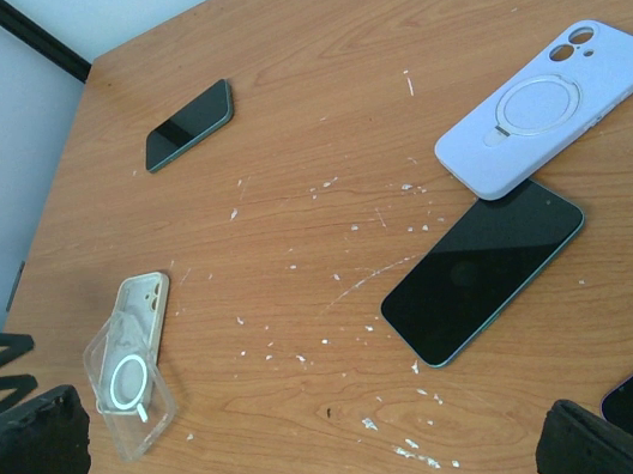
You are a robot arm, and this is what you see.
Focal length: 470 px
- Not the pixel distance, the real one: how far is the point at (x=391, y=454) from the point at (x=107, y=70)? (Unit: mm) No need to be exact.
- 777 millimetres.
- Range to the point at (x=598, y=59)? (Unit: mm) No need to be exact.
- 339 millimetres.
- Which is at a greater distance from the camera, the point at (x=504, y=278) or the point at (x=571, y=451)?
- The point at (x=504, y=278).
